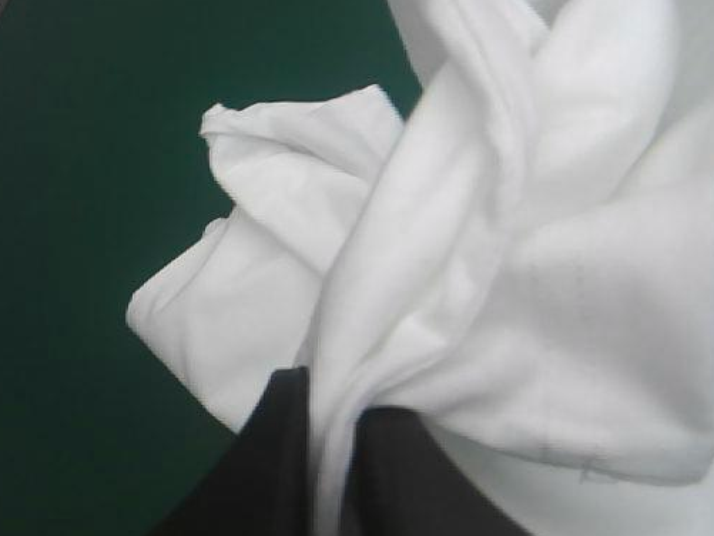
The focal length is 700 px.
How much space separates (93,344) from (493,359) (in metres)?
0.360

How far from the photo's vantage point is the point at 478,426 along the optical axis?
12.1 centimetres

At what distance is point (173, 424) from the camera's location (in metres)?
0.384

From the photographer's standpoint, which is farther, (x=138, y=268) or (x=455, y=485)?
(x=138, y=268)

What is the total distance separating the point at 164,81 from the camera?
1.515 ft

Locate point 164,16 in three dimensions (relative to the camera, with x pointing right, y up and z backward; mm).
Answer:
(-134, 176, -480)

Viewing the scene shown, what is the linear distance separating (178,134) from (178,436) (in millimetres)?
186

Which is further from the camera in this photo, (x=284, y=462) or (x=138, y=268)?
(x=138, y=268)

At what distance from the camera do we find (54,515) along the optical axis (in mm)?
411

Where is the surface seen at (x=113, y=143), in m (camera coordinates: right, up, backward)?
(-0.167, 0.085, -0.471)

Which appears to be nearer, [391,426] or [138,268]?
[391,426]

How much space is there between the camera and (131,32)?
496 millimetres

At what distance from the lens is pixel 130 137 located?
46.4 cm

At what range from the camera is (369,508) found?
3.27 inches

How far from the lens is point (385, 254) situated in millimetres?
122

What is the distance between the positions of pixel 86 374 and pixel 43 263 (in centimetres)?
9.8

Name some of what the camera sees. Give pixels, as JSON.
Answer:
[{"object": "T-shirt", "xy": [579, 297]}]

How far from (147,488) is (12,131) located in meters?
0.316
